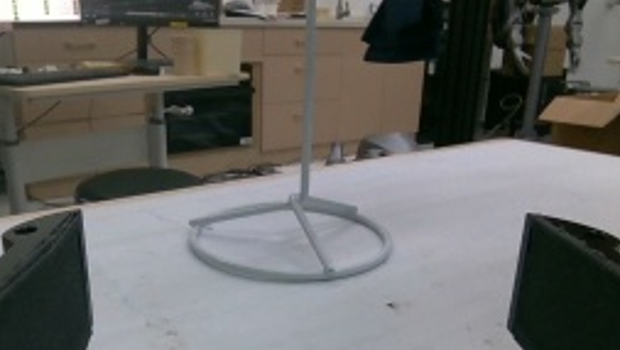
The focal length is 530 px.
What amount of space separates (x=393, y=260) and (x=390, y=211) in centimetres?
10.1

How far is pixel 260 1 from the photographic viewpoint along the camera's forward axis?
3.087 meters

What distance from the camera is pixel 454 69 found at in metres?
2.149

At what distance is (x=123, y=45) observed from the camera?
97.85 inches

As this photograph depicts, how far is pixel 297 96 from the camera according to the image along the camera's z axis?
10.295ft

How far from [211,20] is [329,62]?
1.241 m

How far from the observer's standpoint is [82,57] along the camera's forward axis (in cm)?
238.4

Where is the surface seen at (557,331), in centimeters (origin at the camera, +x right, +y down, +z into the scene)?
(3.8, 2.4, 8.5)

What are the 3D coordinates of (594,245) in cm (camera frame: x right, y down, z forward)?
(4.1, 1.0, 8.1)

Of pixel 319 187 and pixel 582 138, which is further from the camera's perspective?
pixel 582 138

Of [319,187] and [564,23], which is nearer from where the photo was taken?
[319,187]

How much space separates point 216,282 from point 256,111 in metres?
2.766

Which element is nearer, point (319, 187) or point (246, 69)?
point (319, 187)

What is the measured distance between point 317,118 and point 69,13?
1.763 metres

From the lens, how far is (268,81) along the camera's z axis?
3.006 meters

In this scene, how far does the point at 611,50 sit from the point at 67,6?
12.723 ft

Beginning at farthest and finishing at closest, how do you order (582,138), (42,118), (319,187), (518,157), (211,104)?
(211,104) → (42,118) → (582,138) → (518,157) → (319,187)

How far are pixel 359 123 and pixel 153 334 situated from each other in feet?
10.517

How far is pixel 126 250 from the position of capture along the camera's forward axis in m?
0.337

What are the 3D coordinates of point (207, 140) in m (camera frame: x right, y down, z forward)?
(-0.575, -0.189, 2.921)

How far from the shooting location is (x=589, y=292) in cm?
7.9

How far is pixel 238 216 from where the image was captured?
1.340 ft

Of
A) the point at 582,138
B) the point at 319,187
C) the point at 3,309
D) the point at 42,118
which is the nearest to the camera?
the point at 3,309
